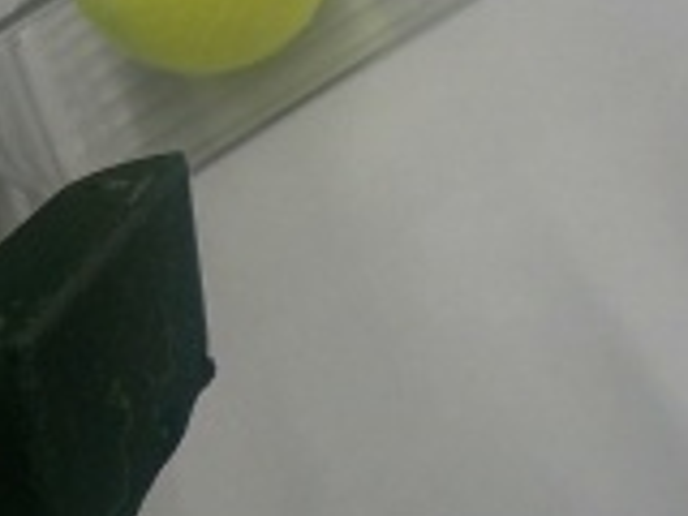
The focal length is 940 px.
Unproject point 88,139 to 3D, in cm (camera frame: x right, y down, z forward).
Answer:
(-7.1, -3.4, 27.5)

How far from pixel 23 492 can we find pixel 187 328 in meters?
0.028

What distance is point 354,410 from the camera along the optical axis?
216 millimetres

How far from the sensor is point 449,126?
0.237 meters

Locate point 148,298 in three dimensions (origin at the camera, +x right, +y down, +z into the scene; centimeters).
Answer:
(-1.8, 0.4, 9.2)

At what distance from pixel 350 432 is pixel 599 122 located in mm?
95

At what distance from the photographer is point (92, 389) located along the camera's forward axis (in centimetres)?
8.1

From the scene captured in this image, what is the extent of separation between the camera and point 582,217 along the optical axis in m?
0.214

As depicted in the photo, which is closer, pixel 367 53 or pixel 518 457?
pixel 518 457

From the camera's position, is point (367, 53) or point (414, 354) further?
point (367, 53)

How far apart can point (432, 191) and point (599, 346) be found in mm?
58

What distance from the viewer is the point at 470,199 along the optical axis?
8.91 inches

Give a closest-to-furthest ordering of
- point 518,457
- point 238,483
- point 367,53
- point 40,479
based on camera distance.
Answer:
point 40,479, point 518,457, point 238,483, point 367,53

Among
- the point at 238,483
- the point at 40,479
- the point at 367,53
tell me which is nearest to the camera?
the point at 40,479

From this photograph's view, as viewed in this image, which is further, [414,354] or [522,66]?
[522,66]

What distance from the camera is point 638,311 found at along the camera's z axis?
200 mm

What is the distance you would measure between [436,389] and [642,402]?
0.046m

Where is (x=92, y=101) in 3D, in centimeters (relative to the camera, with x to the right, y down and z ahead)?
(-7.1, -4.5, 28.0)

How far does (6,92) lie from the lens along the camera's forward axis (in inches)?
10.93

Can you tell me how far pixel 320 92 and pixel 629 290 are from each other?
0.102 metres

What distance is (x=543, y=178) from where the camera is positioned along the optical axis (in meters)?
0.221

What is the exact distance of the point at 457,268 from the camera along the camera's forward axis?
220mm

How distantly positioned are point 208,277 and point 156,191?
0.151 m
